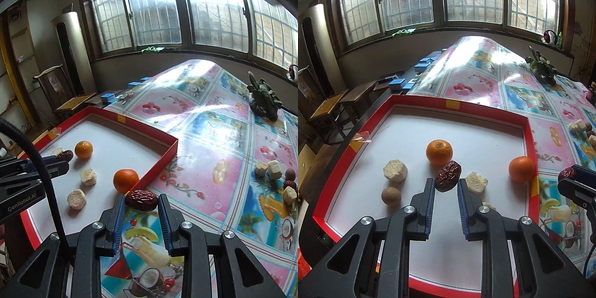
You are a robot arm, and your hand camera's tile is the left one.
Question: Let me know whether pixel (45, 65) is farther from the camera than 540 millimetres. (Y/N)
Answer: Y

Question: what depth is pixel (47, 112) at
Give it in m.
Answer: I'd say 1.49 metres.

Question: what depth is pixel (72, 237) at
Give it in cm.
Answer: 6 centimetres.

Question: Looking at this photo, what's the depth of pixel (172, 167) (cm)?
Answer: That's 22 centimetres.

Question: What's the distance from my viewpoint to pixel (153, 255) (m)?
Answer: Pixel (153, 255) sits about 0.12 metres away.

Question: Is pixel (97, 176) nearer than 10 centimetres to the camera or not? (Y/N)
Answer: N

